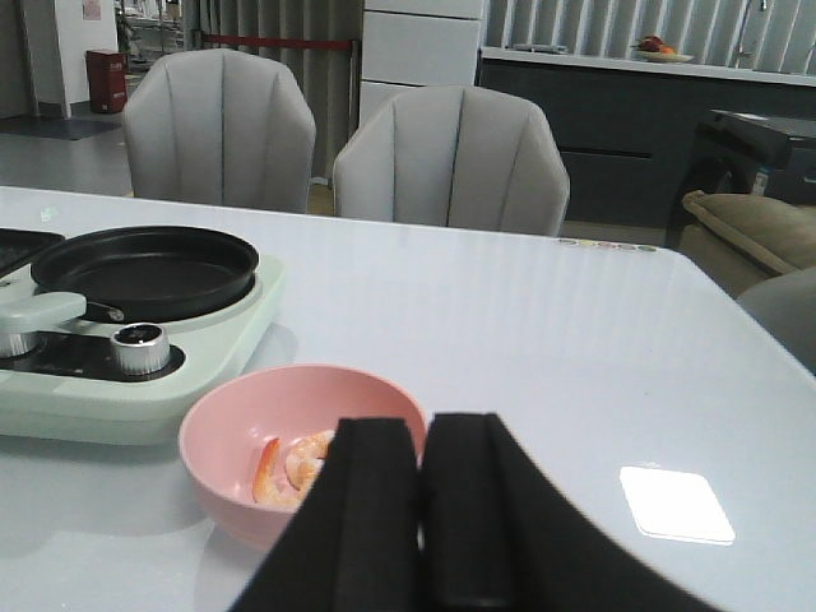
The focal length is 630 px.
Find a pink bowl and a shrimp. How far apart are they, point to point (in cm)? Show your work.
Pink bowl: pixel (287, 402), depth ≈ 39.0 cm
Shrimp: pixel (307, 453), depth ≈ 37.6 cm
Difference across the image ≈ 3.2 cm
Depth difference = 39.0 - 37.6 = 1.4 cm
Total distance = √(difference across the image² + depth difference²) = √(3.2² + 1.4²) = 3.5 cm
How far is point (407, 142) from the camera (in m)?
1.33
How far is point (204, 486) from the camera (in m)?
0.29
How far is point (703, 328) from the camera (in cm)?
65.3
